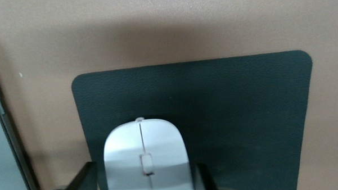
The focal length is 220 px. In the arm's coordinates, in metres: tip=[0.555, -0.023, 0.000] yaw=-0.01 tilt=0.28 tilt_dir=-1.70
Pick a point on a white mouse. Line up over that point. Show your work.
White mouse: pixel (146, 177)
Where the gripper would land: (146, 171)
Gap right in the image ≈ 0.002 m
Gap up in the image ≈ 0.009 m, after correcting for the viewing angle (in raw pixels, the point is below the landing spot)
Image right, in the arm's axes = (cos(yaw), sin(yaw)) = (cos(-0.01), sin(-0.01)) = (1.000, -0.010)
Image up, in the arm's axes = (-sin(yaw), cos(yaw)) = (0.010, 1.000)
Move = gap right · image right + gap up · image up = 0.002 · (1.000, -0.010) + 0.009 · (0.010, 1.000) = (0.002, 0.009) m
Target = tip + move = (0.555, -0.023) + (0.002, 0.009) = (0.557, -0.014) m
Distance to move = √(0.002² + 0.009²) = 0.009 m
Lined up to begin with (within 0.02 m)? 0.009 < 0.02, so yes
